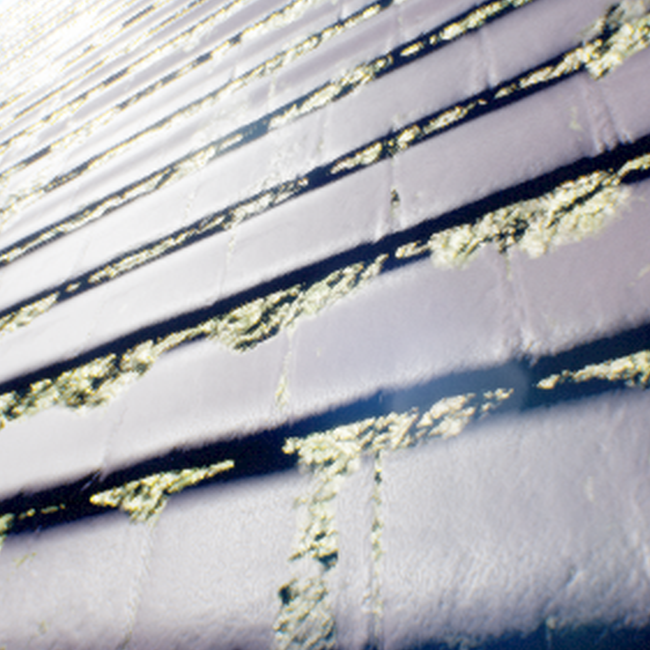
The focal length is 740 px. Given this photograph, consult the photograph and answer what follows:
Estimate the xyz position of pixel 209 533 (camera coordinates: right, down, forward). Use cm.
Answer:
(-18, 32, 120)

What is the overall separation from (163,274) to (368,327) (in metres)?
0.71

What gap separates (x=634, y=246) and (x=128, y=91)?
7.71 ft

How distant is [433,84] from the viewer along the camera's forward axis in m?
1.61

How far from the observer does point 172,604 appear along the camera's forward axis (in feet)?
3.79

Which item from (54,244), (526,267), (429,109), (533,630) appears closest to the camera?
(533,630)

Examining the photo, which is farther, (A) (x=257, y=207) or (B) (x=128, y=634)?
(A) (x=257, y=207)

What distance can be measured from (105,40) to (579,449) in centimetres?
349

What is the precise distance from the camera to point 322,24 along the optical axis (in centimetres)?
217

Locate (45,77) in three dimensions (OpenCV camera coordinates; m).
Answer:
(-1.55, -1.37, 3.91)

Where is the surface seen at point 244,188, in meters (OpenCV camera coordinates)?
(-0.20, -0.35, 1.82)

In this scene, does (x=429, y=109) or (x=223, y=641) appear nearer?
(x=223, y=641)

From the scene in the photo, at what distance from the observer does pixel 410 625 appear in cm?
93

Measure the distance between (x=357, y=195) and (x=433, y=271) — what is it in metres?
0.34

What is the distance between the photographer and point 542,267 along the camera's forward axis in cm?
113

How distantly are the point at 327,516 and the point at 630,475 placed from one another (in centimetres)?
41

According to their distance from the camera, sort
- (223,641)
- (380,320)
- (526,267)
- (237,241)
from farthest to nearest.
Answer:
(237,241), (380,320), (526,267), (223,641)

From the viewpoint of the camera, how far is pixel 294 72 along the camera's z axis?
6.79 feet

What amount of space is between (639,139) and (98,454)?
114 cm

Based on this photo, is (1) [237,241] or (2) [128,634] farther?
(1) [237,241]

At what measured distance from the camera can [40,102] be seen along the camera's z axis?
11.8ft

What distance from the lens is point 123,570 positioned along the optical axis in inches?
49.5

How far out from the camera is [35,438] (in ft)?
5.45
